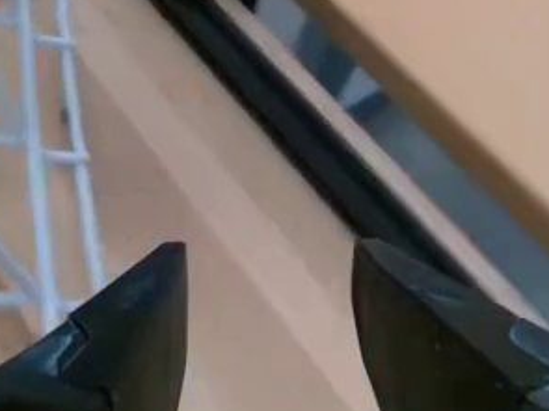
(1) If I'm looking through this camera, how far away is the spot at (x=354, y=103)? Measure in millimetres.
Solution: Looks like 342 millimetres.
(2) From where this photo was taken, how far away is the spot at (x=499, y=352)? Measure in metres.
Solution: 0.070 metres, roughly.
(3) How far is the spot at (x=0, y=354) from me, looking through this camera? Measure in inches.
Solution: Depth: 9.1 inches.
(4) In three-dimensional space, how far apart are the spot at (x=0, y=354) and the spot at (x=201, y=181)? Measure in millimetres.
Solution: roughly 116 millimetres
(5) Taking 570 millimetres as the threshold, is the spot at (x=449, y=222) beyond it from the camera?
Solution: No.
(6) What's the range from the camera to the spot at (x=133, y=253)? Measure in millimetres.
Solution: It's about 262 millimetres away.
